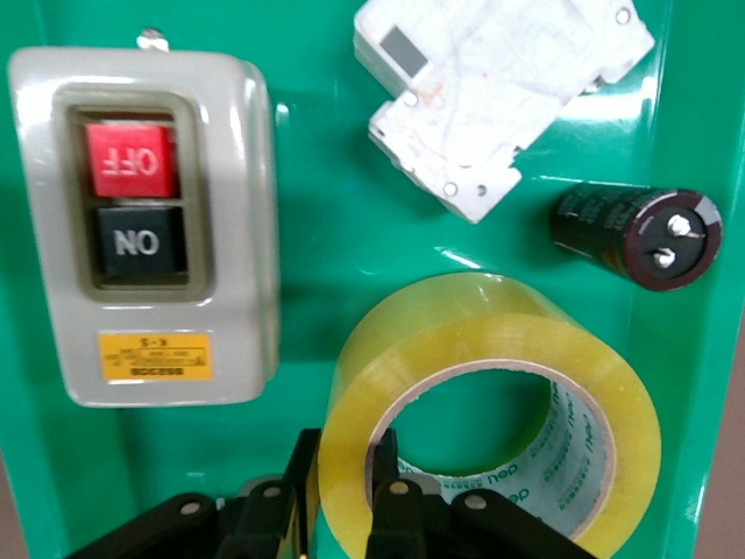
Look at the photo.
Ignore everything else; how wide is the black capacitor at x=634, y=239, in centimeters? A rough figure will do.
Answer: Maybe 3 centimeters.
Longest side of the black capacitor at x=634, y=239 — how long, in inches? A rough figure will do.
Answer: Probably 2 inches.
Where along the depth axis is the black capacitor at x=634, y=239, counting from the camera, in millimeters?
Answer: Roughly 128 millimeters.
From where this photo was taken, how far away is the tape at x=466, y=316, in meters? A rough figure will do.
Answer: 0.13 meters from the camera.
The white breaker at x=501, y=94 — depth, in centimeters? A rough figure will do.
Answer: 13 centimeters.
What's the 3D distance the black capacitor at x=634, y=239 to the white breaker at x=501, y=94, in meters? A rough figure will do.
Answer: It's about 0.06 meters.
